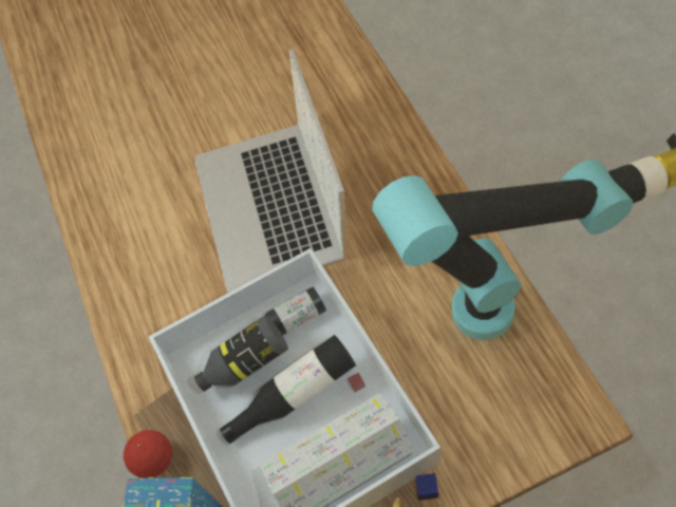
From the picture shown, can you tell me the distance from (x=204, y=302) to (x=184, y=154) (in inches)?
13.25

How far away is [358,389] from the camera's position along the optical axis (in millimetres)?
1312

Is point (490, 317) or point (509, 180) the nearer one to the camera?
point (490, 317)

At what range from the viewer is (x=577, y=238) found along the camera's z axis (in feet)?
7.37

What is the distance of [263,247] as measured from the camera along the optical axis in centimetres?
147.0

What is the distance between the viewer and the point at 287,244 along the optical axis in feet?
4.81

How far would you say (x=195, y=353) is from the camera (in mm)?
1388

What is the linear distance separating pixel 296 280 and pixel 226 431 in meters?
0.29

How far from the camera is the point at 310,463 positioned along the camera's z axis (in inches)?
46.36

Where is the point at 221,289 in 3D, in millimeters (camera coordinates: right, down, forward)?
(-205, 64, 1451)

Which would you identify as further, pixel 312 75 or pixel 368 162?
pixel 312 75

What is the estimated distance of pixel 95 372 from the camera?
2.23m

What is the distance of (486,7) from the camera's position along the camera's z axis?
272.9cm

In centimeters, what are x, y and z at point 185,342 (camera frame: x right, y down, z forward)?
(-25.7, 15.1, 139.2)

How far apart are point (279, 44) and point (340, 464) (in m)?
0.94

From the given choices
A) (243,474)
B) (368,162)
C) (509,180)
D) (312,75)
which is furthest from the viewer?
(509,180)

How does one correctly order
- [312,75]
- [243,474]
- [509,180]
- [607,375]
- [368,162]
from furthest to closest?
1. [509,180]
2. [607,375]
3. [312,75]
4. [368,162]
5. [243,474]

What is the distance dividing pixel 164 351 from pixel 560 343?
65.3 cm

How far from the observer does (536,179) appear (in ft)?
7.74

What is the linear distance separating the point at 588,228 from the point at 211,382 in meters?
0.63

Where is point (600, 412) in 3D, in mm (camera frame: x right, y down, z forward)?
(404, 245, 1254)

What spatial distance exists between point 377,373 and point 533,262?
3.367ft
